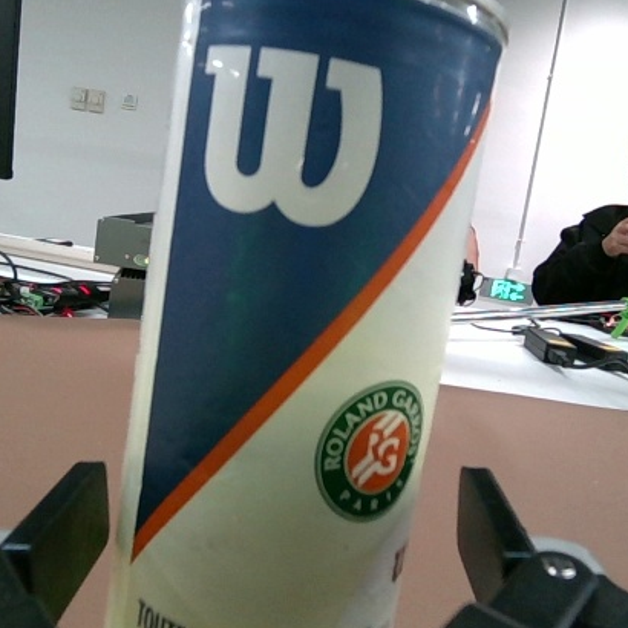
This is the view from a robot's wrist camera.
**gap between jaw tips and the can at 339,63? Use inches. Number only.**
4.6

